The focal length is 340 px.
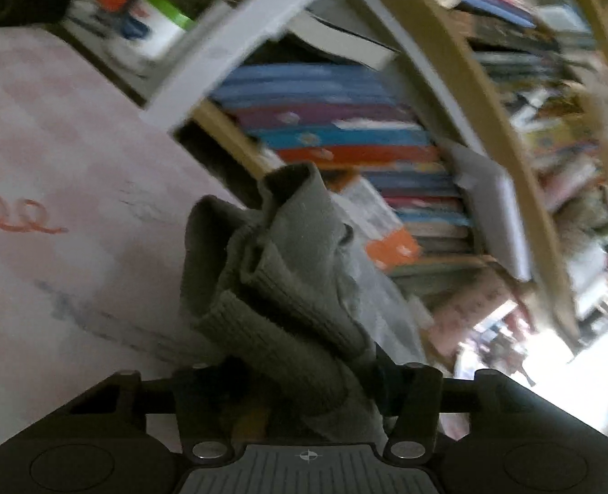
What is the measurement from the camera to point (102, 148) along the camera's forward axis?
21.5cm

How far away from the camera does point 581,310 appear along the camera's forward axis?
0.535 metres

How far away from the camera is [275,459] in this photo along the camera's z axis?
0.058 meters

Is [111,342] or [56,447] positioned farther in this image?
[111,342]

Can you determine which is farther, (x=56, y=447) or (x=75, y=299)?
(x=75, y=299)

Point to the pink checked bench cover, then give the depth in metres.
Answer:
[38,147], 0.154 metres

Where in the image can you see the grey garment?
(278, 283)

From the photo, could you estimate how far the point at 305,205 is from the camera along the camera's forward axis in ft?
0.406

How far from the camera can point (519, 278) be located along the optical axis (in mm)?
459

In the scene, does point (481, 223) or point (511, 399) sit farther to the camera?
point (481, 223)

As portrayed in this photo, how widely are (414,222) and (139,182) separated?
39.8 cm

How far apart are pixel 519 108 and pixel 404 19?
209 millimetres

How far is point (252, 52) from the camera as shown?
15.36 inches

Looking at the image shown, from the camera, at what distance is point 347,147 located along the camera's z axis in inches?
17.39

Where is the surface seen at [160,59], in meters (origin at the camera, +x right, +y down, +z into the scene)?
(-0.179, -0.238, 0.351)

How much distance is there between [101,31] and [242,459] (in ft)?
1.636

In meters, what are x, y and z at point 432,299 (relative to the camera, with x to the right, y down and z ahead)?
(0.231, 0.093, 0.572)

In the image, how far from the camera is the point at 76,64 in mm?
249

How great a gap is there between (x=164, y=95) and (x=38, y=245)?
0.245 metres

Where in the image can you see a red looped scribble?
(10, 227)
